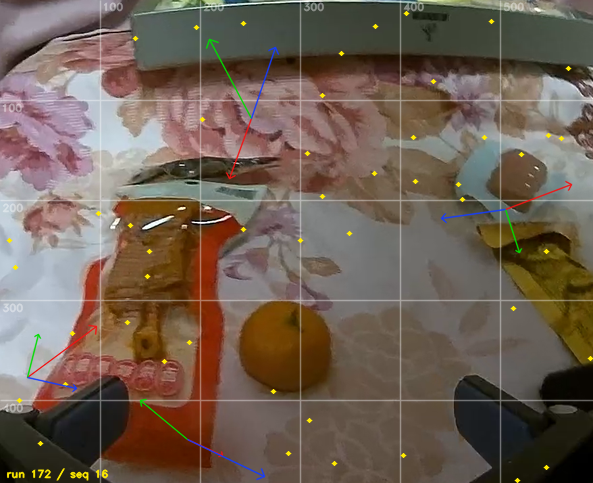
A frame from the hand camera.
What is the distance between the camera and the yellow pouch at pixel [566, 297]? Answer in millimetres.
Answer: 225 mm
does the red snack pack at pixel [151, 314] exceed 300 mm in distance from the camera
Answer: No
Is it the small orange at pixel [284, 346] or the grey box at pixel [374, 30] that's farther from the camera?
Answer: The grey box
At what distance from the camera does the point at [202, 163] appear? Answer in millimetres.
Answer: 283 mm
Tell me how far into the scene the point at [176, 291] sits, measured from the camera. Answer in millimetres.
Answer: 195 mm
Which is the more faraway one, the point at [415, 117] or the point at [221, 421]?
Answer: The point at [415, 117]
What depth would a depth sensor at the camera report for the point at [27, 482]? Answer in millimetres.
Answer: 67 mm
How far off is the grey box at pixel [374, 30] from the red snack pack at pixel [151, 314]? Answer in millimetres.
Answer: 216 mm
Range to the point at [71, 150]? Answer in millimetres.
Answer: 316 mm
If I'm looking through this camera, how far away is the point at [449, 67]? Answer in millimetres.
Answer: 331 mm
